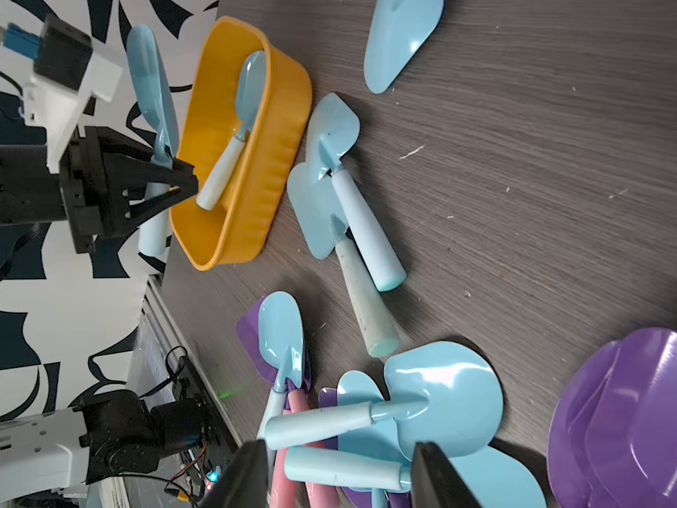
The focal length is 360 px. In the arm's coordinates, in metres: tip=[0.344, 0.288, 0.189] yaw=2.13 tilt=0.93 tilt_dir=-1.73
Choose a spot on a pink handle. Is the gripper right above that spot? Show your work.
Pink handle: pixel (323, 495)
Spot straight below the gripper: (551, 366)
Error right in the picture ≈ -0.171 m
Error up in the picture ≈ -0.121 m
Picture right, in the arm's axes = (cos(yaw), sin(yaw)) = (cos(2.13), sin(2.13)) = (-0.531, 0.848)
Picture up, in the arm's axes = (-sin(yaw), cos(yaw)) = (-0.848, -0.531)
Move = error right × picture right + error up × picture up = -0.171 × (-0.531, 0.848) + (-0.121) × (-0.848, -0.531) = (0.193, -0.081) m
Goal = tip + move = (0.344, 0.288) + (0.193, -0.081) = (0.537, 0.207) m
Distance to move = √(0.193² + (-0.081)²) = 0.209 m
Lined up (within 0.02 m)? 0.209 ≥ 0.02, so no
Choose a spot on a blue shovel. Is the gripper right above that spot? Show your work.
Blue shovel: pixel (409, 6)
Spot straight below the gripper: (551, 366)
Error right in the picture ≈ -0.074 m
Error up in the picture ≈ 0.233 m
Picture right, in the arm's axes = (cos(yaw), sin(yaw)) = (cos(2.13), sin(2.13)) = (-0.531, 0.848)
Picture up, in the arm's axes = (-sin(yaw), cos(yaw)) = (-0.848, -0.531)
Move = error right × picture right + error up × picture up = -0.074 × (-0.531, 0.848) + 0.233 × (-0.848, -0.531) = (-0.158, -0.186) m
Goal = tip + move = (0.344, 0.288) + (-0.158, -0.186) = (0.186, 0.102) m
Distance to move = √((-0.158)² + (-0.186)²) = 0.244 m
Lined up (within 0.02 m)? 0.244 ≥ 0.02, so no
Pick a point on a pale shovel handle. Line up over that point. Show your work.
Pale shovel handle: pixel (219, 177)
Spot straight below the gripper: (551, 366)
Error right in the picture ≈ -0.361 m
Error up in the picture ≈ 0.172 m
Picture right, in the arm's axes = (cos(yaw), sin(yaw)) = (cos(2.13), sin(2.13)) = (-0.531, 0.848)
Picture up, in the arm's axes = (-sin(yaw), cos(yaw)) = (-0.848, -0.531)
Move = error right × picture right + error up × picture up = -0.361 × (-0.531, 0.848) + 0.172 × (-0.848, -0.531) = (0.046, -0.397) m
Goal = tip + move = (0.344, 0.288) + (0.046, -0.397) = (0.390, -0.109) m
Distance to move = √(0.046² + (-0.397)²) = 0.400 m
Lined up to begin with (within 0.02 m)? 0.400 ≥ 0.02, so no
